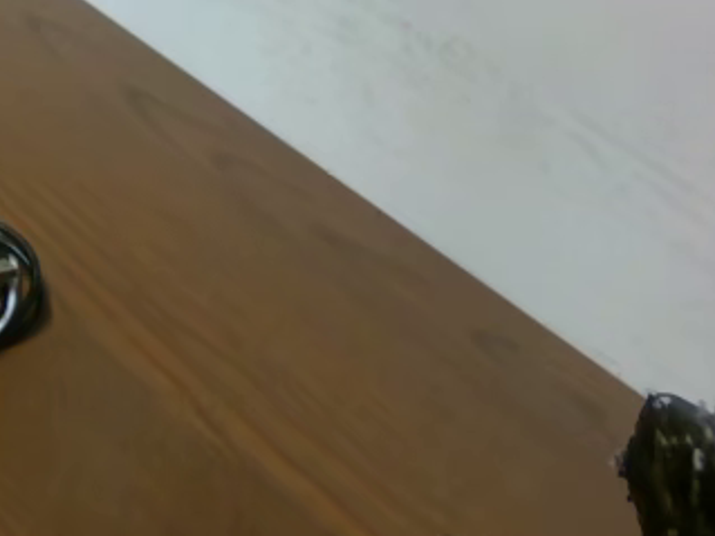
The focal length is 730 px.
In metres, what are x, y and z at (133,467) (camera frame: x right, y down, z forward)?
(-0.093, 0.083, 0.298)

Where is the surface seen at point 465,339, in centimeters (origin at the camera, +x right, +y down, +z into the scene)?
(7.3, 5.0, 53.4)

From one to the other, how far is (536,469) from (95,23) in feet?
1.666

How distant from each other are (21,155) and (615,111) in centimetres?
42.3

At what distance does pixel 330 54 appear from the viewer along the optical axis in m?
0.606

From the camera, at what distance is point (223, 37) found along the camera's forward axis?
628 mm

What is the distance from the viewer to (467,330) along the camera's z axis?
21.49 inches

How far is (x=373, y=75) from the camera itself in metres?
0.602

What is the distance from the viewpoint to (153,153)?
501mm

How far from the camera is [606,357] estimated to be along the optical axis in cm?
62.8

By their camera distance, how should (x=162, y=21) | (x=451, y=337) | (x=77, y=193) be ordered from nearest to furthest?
(x=77, y=193) → (x=451, y=337) → (x=162, y=21)

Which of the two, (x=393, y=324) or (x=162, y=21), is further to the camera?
(x=162, y=21)

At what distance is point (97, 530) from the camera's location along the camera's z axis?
26.8 centimetres

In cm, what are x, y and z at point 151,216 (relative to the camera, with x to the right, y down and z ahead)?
(-12.9, -3.2, 44.1)

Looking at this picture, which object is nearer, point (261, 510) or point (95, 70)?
point (261, 510)

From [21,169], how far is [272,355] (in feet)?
0.604

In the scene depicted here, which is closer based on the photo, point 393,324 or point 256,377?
point 256,377

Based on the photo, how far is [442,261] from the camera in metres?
0.615

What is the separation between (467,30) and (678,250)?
0.229 metres

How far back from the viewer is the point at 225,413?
35.0 cm

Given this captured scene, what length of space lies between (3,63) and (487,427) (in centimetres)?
40.8

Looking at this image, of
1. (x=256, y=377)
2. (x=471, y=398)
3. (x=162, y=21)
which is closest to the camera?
(x=256, y=377)
